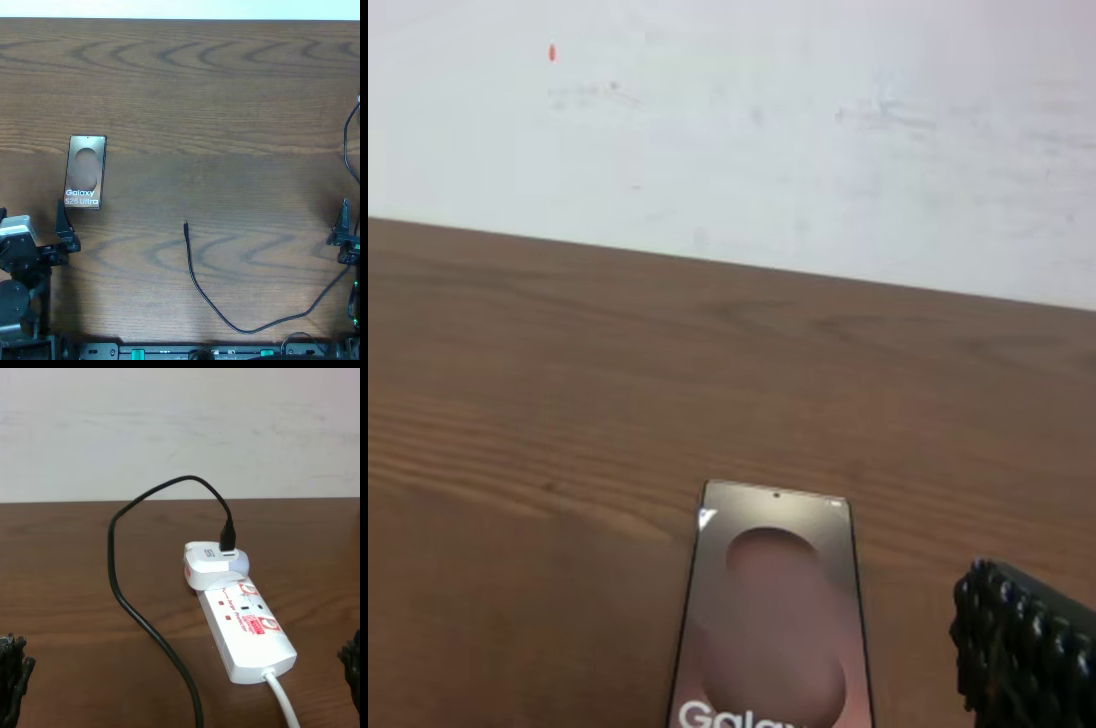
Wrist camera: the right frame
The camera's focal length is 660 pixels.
Operator: Please tell me the depth of the spot at pixel column 702, row 270 as seen from the camera. In mm, please.
Robot: 594
Operator: Please tell me the depth of the white wall at column 809, row 121 as seen from the camera. In mm, please.
Robot: 542
Operator: Please tell me the depth of the spot at pixel column 1081, row 447 as seen from the camera. In mm, please.
Robot: 434
Operator: Please tell me the depth of the spot at pixel column 753, row 49 as seen from the camera. In mm, please.
Robot: 516
